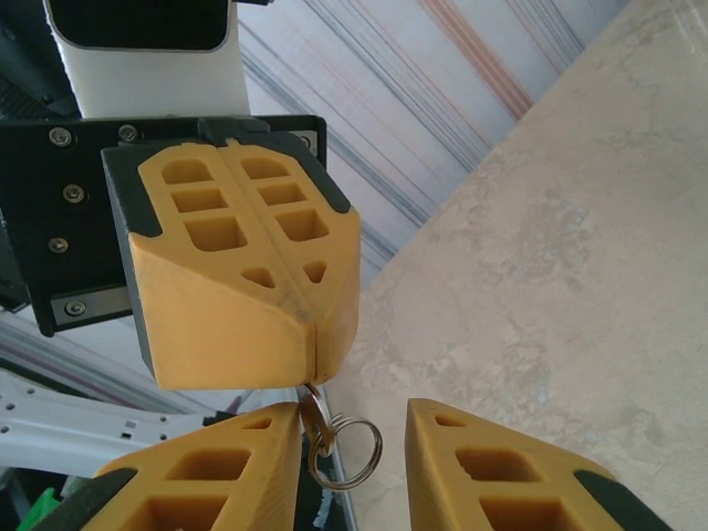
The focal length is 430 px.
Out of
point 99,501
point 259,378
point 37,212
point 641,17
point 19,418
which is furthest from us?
point 641,17

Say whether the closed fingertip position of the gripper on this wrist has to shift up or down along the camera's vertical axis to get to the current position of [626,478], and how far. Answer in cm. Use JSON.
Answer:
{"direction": "down", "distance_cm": 9.8}

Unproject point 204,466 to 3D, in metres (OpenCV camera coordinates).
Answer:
(-0.026, 0.035, 0.074)

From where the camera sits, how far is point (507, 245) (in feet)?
1.550

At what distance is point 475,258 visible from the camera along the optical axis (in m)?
0.501

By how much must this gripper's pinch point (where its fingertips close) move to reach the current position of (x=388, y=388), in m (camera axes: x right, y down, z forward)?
(0.036, 0.104, 0.392)

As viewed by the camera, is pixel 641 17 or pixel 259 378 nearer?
pixel 259 378

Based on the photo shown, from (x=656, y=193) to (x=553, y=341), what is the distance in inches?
6.11

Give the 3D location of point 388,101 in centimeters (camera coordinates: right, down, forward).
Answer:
(4.7, -23.1, 61.1)

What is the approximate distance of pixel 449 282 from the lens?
1.679 feet

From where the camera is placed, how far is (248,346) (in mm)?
77

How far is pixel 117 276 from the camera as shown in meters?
0.134

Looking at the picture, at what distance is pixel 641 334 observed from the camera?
0.310 metres

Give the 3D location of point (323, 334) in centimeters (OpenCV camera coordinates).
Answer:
(-0.6, 1.2, 7.6)

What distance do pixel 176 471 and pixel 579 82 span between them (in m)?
0.623

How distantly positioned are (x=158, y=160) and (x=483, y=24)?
24.69 inches

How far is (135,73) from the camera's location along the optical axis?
0.386 feet

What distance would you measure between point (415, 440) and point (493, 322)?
36.3 cm

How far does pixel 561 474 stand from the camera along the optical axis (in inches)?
2.49

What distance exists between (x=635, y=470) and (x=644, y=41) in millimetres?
473

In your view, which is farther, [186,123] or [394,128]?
[394,128]

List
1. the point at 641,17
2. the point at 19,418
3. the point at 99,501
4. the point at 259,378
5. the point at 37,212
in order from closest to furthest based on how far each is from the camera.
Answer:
1. the point at 99,501
2. the point at 259,378
3. the point at 37,212
4. the point at 19,418
5. the point at 641,17

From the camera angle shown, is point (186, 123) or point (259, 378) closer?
point (259, 378)

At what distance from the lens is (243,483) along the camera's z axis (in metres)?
0.061

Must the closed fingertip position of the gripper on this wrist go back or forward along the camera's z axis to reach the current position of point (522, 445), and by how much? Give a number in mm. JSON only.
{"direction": "back", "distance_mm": 22}

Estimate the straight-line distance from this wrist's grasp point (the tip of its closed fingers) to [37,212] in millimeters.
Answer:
100

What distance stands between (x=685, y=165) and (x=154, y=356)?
0.432 m
